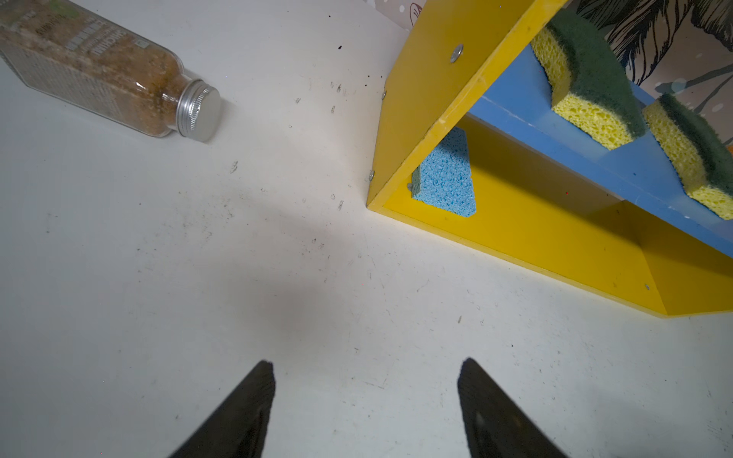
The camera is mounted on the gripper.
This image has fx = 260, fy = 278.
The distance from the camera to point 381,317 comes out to 0.225 m.
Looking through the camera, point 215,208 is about 0.207 m away.
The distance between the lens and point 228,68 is 0.265 m.
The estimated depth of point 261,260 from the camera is 0.205 m.
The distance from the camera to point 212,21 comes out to 0.280 m.
